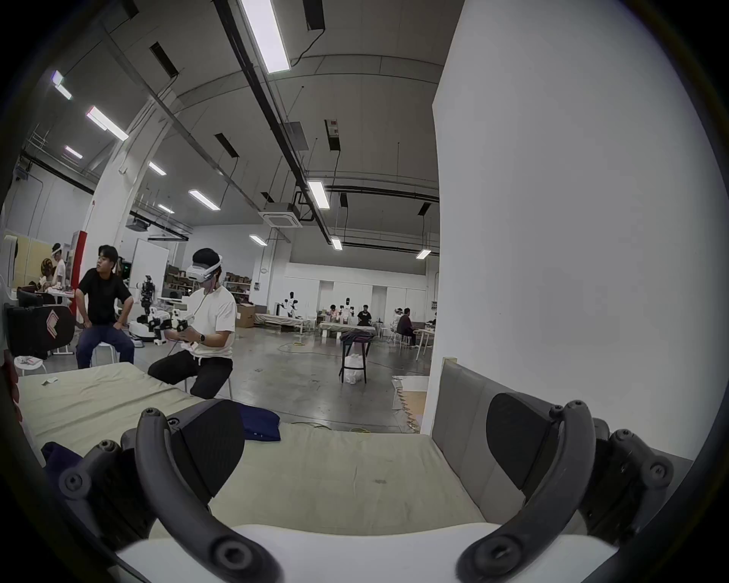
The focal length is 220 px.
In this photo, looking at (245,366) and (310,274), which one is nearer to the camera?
(245,366)

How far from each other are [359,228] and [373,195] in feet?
8.674

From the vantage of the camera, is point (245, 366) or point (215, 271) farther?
point (245, 366)

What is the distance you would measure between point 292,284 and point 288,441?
8.513 m

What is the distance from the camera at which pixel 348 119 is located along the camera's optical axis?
405.6cm

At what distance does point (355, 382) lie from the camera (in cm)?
299.1

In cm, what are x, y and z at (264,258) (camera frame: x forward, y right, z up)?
(893.9, -446.3, 151.1)

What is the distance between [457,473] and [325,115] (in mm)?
6010

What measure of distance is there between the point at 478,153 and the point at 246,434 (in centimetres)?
166.3

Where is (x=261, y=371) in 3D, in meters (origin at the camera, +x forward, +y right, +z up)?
(2.848, -1.543, -1.177)

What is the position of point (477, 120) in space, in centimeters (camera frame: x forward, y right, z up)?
(82.2, 61.2, 93.6)

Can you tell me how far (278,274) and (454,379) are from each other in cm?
905.6

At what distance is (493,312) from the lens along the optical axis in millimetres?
740

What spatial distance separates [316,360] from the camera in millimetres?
4100

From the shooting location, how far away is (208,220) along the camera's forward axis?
911.6 centimetres

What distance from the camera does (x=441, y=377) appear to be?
86.6 centimetres

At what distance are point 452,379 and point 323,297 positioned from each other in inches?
328.22

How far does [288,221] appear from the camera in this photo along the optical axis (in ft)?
18.463

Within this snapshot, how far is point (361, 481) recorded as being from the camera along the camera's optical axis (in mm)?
518

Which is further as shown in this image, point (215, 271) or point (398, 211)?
point (398, 211)

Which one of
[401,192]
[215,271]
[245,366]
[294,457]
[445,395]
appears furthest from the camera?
[401,192]

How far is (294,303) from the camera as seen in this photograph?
8.598m

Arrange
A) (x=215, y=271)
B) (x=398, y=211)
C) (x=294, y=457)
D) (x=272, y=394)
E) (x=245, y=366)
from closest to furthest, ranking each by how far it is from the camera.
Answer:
(x=294, y=457) < (x=215, y=271) < (x=272, y=394) < (x=245, y=366) < (x=398, y=211)
